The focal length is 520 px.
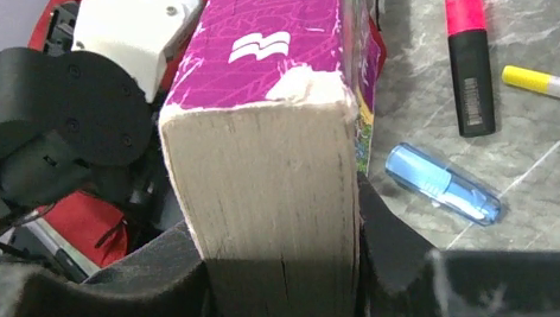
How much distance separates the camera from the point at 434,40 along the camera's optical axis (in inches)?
14.70

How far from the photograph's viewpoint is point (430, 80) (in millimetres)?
369

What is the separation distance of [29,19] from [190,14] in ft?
1.767

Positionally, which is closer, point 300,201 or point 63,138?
point 300,201

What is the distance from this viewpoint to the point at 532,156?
1.040 feet

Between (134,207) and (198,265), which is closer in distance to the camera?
(198,265)

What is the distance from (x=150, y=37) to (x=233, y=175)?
23.8 cm

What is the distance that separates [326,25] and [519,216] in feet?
0.946

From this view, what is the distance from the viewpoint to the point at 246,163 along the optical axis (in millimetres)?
67

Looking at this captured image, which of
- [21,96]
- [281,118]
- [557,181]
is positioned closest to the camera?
[281,118]

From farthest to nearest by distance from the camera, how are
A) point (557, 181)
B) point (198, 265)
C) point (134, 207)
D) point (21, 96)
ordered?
point (134, 207) > point (557, 181) > point (21, 96) > point (198, 265)

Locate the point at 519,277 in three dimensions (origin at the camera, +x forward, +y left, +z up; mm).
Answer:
(35, -17, -8)

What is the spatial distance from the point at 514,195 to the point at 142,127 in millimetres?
228

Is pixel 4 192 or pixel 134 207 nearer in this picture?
pixel 4 192

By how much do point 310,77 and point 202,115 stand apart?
0.014 m

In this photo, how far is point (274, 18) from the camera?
0.248 ft

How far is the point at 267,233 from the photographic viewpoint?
75 millimetres

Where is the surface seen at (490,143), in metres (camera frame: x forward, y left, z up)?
(0.334, -0.141, 0.010)

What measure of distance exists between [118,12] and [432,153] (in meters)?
0.223

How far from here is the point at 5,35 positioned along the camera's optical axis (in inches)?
28.39

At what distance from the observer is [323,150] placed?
64 mm

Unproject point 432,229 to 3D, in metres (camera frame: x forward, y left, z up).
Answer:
(0.348, -0.104, -0.048)

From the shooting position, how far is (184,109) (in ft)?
0.207
